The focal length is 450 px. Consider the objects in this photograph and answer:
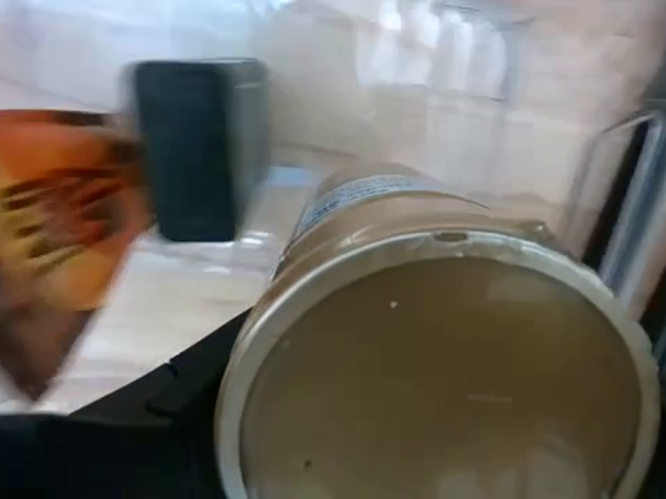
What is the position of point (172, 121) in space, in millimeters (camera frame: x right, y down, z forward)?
(-50, -40, 143)

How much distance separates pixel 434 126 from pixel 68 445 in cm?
21.8

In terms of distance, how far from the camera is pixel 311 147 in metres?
0.232

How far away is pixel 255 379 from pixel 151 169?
10.6cm

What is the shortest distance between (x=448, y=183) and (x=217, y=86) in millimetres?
140

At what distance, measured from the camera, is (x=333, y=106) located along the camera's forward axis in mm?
224

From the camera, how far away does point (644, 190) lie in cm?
23.9

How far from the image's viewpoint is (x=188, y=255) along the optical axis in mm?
254

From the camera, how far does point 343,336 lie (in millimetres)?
63

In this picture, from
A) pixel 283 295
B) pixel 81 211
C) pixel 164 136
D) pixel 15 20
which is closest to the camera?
pixel 283 295

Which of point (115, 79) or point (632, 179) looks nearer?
point (115, 79)

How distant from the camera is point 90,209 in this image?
0.581 feet

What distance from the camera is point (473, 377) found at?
6.4cm

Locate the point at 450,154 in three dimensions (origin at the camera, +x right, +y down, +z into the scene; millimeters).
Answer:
(62, -50, 234)

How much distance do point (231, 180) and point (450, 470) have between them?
114mm

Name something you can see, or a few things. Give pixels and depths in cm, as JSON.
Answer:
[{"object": "tin can", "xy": [440, 374], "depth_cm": 6.4}, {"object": "dark jar", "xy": [197, 144], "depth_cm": 14.7}, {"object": "orange-brown packet", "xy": [25, 223], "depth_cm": 15.3}]

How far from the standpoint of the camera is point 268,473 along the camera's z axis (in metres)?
0.068

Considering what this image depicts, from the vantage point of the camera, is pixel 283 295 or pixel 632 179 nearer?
pixel 283 295
